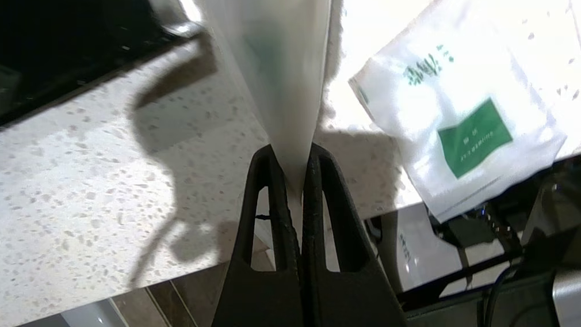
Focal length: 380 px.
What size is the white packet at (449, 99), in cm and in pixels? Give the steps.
True size ~ 8.9 cm
Endpoints: (404, 30), (506, 187)
Size in the image = sqrt((506 - 404)**2 + (187 - 30)**2) = 187 px
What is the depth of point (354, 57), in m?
0.169
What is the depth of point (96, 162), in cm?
20.3
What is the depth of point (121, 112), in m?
0.191
